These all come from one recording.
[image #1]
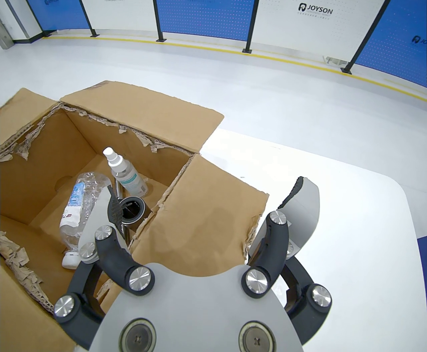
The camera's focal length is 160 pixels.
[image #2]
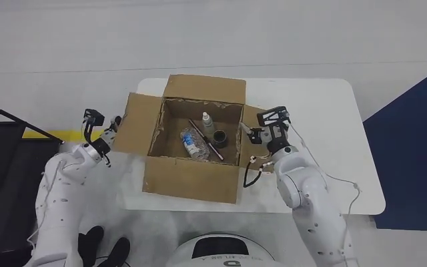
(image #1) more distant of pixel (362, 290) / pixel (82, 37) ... pixel (82, 37)
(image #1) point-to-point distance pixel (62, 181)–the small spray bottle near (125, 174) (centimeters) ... 20.4
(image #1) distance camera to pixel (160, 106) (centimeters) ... 29.4
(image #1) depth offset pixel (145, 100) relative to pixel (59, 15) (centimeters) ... -215.5
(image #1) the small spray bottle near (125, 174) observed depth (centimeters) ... 29.9
